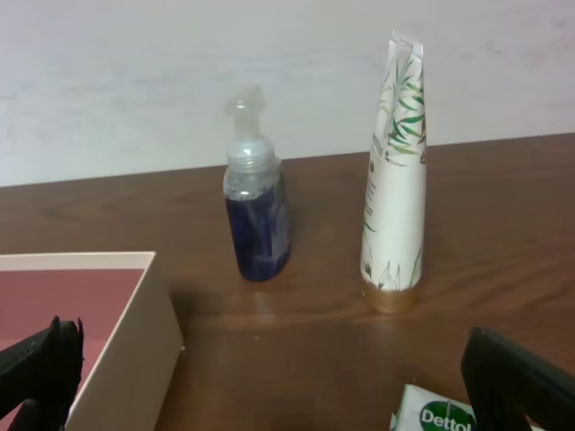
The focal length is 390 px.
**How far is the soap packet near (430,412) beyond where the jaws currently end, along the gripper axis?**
The soap packet near (430,412) is 7.9cm ahead.

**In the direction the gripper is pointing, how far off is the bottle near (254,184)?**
Close to 23.5cm.

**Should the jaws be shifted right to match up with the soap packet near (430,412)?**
Yes.

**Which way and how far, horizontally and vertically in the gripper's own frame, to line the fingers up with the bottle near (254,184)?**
The gripper should go 1.5cm left and 4.2cm down.

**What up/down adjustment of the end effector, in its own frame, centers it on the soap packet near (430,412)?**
Shift 12.0cm down.

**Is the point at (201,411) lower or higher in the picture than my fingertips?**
The point at (201,411) is lower in the picture.

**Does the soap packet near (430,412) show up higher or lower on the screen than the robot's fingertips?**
The soap packet near (430,412) is lower in the picture.

